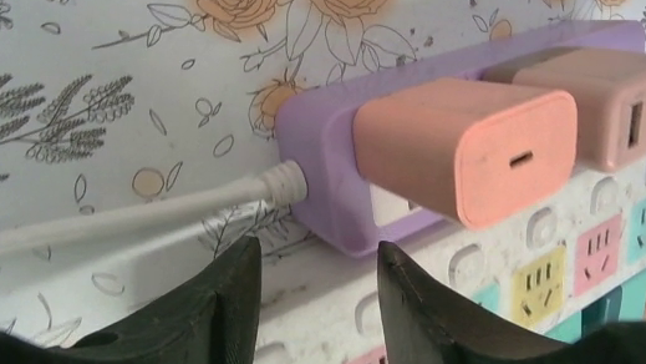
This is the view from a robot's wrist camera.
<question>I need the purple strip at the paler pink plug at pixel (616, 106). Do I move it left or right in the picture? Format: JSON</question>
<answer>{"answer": "right"}</answer>
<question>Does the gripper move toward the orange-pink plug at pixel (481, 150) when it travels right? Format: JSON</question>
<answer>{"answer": true}</answer>
